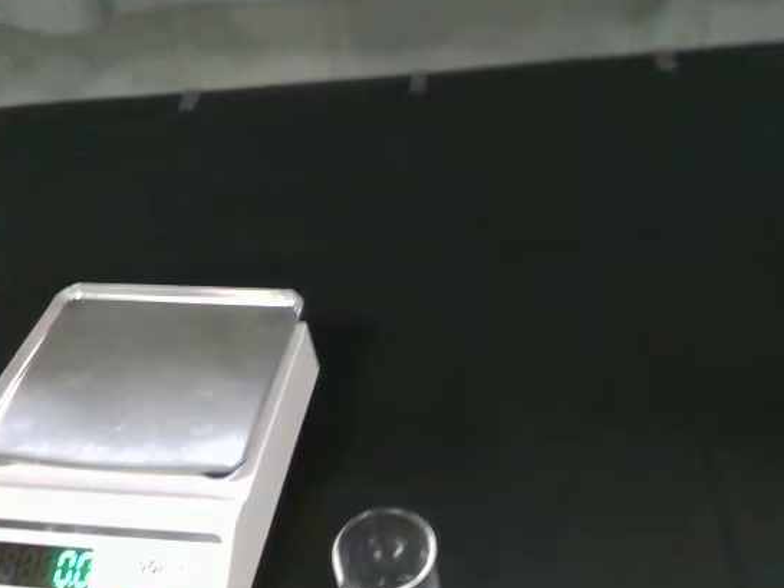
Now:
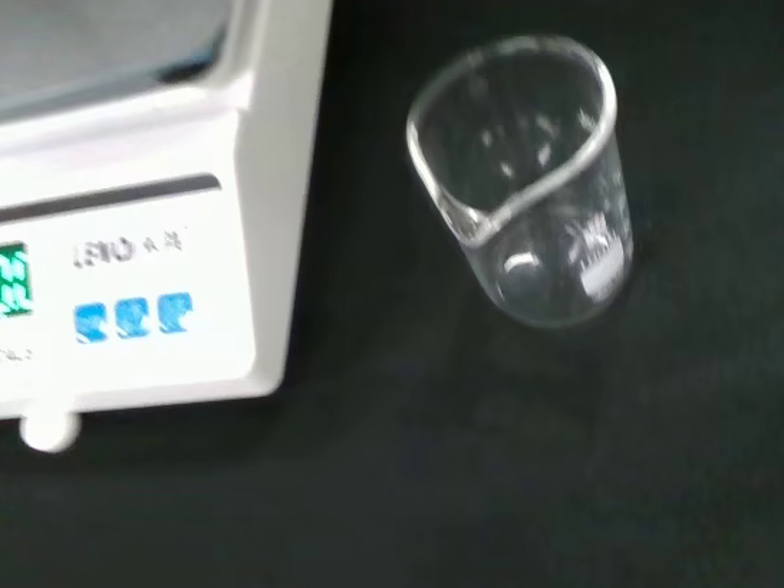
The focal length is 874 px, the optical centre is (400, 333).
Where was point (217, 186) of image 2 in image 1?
[219, 541]
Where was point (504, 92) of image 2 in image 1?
[387, 530]
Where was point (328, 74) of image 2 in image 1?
[289, 471]
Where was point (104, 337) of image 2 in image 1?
out of view
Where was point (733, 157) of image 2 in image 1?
[503, 583]
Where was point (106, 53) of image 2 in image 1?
[174, 451]
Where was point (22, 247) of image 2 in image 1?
[90, 551]
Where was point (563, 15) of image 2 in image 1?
[431, 473]
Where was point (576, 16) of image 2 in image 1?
[438, 476]
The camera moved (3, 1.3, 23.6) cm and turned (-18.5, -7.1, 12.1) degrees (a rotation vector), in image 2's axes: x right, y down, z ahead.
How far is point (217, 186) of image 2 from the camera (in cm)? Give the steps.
In image 1: (219, 541)
Lens distortion: small
With the camera's turn undone = (219, 541) rotated by (18.5, 7.1, -12.1) degrees = (349, 276)
Disparity in x = 349 - 217 = 132 px
Pixels from centre = 349 - 400 = -51 px
Depth = (focal length * move right - pixels from centre * move ahead) / disparity = (874 * 3 - (-51) * 23.6) / 132 = (2622 - (-1203.6)) / 132 = 3825.6 / 132 = 29.0 cm
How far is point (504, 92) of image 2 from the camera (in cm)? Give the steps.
In image 1: (387, 530)
Lens distortion: small
With the camera's turn undone = (387, 530) rotated by (18.5, 7.1, -12.1) degrees = (507, 233)
Disparity in y = 233 - 92 = 141 px
Pixels from centre = 233 - 333 = -100 px
Depth = (focal length * move down - pixels from centre * move ahead) / disparity = (874 * 1.3 - (-100) * 23.6) / 141 = (1136.2 - (-2360)) / 141 = 3496.2 / 141 = 24.8 cm
